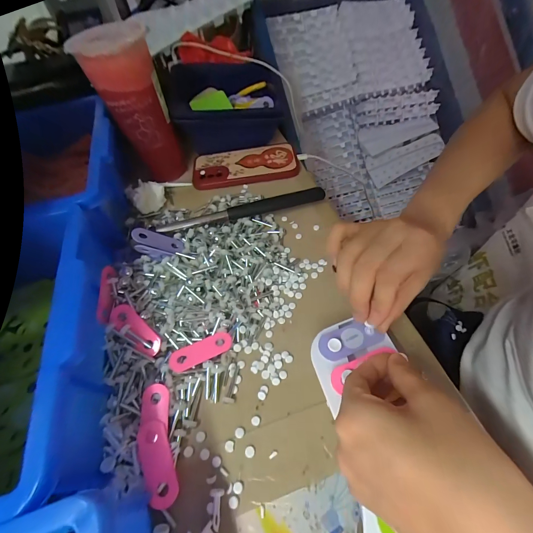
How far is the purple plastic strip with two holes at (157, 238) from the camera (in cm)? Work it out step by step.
Edges: (131, 233), (184, 248)
True size ≈ 6.3 cm
Size in pixels = √((184 − 131)² + (248 − 233)²) = 55 px
Focal length ≈ 270 px
Depth = focal length × true size ÷ size in pixels = 270 × 6.3 ÷ 55 = 30.9 cm
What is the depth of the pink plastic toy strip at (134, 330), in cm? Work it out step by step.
Edges: (112, 308), (158, 351)
True size ≈ 6.1 cm
Size in pixels = √((158 − 112)² + (351 − 308)²) = 63 px
Depth = focal length × true size ÷ size in pixels = 270 × 6.1 ÷ 63 = 26.1 cm
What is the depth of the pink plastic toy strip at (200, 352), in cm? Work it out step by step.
Edges: (168, 366), (232, 338)
True size ≈ 6.7 cm
Size in pixels = √((232 − 168)² + (366 − 338)²) = 70 px
Depth = focal length × true size ÷ size in pixels = 270 × 6.7 ÷ 70 = 25.8 cm
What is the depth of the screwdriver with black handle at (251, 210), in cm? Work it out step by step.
Edges: (156, 230), (324, 192)
True size ≈ 22.3 cm
Size in pixels = √((324 − 156)² + (230 − 192)²) = 172 px
Depth = focal length × true size ÷ size in pixels = 270 × 22.3 ÷ 172 = 35.0 cm
